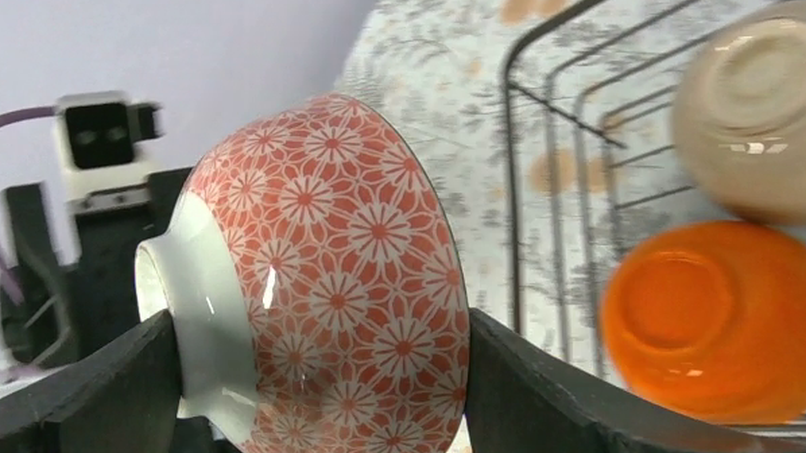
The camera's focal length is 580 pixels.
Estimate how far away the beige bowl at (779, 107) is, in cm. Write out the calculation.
Physical size: about 10.8 cm
Edges: (780, 3), (780, 224)
Apparent size = 224 - 3 = 221 px
Depth = focal length * physical size / apparent size = 580 * 10.8 / 221 = 28.3 cm
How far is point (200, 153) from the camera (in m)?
0.779
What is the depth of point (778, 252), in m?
0.275
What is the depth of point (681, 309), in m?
0.285
